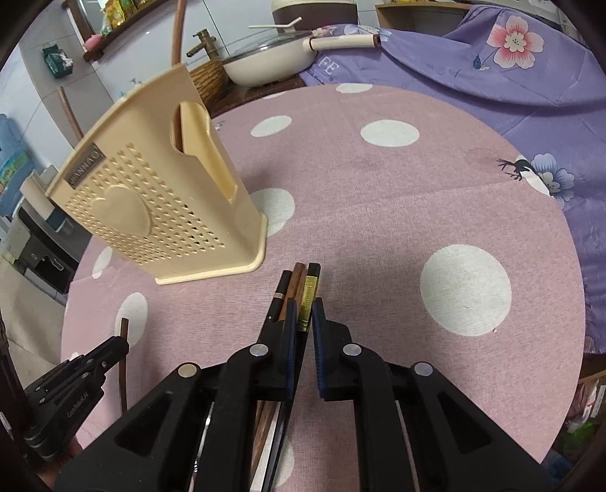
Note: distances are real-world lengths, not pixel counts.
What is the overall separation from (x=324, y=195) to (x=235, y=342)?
0.149 m

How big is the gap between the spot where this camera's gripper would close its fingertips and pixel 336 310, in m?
0.031

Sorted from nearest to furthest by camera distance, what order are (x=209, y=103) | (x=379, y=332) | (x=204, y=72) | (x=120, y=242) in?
(x=379, y=332) < (x=120, y=242) < (x=204, y=72) < (x=209, y=103)

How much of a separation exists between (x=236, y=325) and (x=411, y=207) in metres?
0.169

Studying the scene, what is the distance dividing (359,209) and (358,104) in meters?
0.228

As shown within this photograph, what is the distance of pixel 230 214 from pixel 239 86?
2.485 ft

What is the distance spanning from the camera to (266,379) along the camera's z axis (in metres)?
0.065

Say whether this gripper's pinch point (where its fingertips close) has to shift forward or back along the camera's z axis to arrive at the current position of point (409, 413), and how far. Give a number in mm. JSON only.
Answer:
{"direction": "back", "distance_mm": 77}

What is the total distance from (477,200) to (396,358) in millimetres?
149

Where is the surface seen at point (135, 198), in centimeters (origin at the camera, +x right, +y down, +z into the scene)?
(-10.2, -2.8, 11.4)

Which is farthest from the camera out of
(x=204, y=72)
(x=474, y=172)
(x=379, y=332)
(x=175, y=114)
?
(x=204, y=72)

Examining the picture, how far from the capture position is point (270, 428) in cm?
11.2

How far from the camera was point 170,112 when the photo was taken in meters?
0.092

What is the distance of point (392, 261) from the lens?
15.7cm

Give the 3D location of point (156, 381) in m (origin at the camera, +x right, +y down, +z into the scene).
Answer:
(-0.130, 0.122, 0.151)

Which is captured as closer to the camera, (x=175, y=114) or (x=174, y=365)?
(x=175, y=114)

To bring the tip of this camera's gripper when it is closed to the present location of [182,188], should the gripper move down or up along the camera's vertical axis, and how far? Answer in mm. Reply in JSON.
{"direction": "up", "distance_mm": 67}

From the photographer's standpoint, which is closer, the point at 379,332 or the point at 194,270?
the point at 379,332

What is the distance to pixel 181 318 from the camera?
0.597ft

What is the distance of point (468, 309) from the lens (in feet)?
0.390

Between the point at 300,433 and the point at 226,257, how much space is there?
138 millimetres

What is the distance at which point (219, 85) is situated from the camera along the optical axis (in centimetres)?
58.1

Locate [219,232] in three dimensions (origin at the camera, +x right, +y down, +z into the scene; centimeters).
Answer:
(-5.6, -0.8, 15.1)

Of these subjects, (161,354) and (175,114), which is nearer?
(175,114)

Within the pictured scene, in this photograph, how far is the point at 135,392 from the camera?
0.481 ft

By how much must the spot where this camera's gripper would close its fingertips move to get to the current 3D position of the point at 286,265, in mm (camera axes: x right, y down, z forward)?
(-13, -20, 53)

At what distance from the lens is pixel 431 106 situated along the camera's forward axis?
262 millimetres
